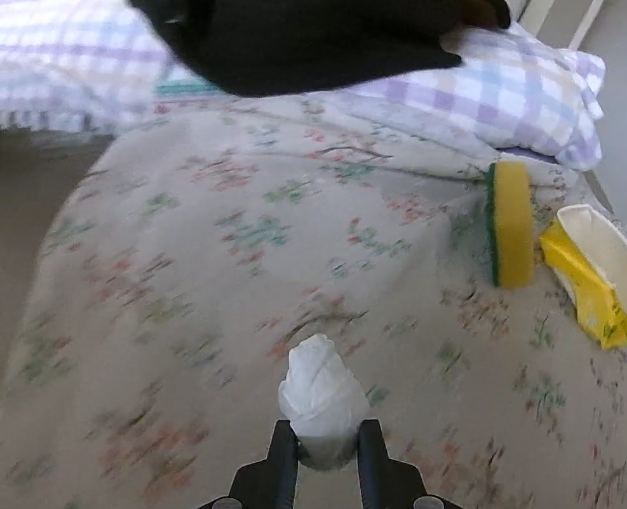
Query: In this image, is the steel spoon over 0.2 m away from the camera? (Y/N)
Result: I can't find the steel spoon in this picture.
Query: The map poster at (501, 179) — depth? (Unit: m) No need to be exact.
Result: The camera can't see the map poster from here.
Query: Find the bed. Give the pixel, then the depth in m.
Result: (215, 261), 0.22 m
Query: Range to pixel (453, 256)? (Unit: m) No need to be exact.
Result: 0.27 m
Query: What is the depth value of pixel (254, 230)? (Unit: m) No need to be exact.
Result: 0.25 m
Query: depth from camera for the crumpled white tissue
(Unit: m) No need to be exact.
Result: 0.10 m
